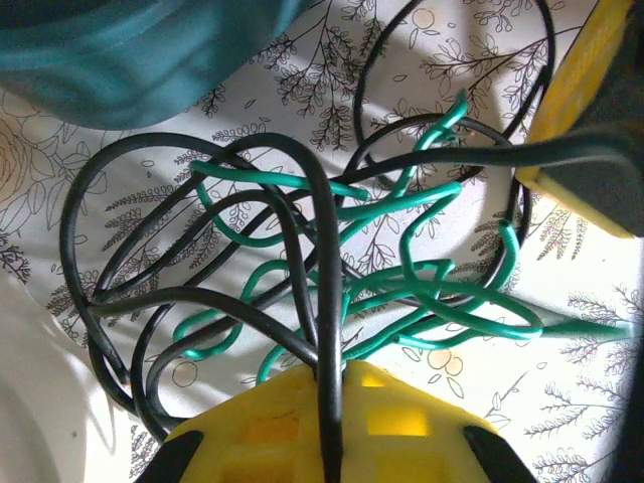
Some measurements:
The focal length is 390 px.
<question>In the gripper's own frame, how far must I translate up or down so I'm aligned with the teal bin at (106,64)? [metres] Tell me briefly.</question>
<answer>Move the gripper 0.069 m up.</answer>
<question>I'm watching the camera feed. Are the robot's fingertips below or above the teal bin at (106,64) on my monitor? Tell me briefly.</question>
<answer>The robot's fingertips appear below the teal bin at (106,64) in the image.</answer>
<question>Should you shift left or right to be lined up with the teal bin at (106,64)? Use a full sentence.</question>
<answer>To bring the tool in line with the teal bin at (106,64), nudge it left.</answer>
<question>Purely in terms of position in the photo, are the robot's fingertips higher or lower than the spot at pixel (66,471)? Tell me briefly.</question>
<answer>In the photo, the robot's fingertips appear higher than the spot at pixel (66,471).</answer>
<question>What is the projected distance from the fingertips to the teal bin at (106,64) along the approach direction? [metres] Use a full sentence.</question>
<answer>The axial distance from the jaws to the teal bin at (106,64) is 0.032 m.</answer>
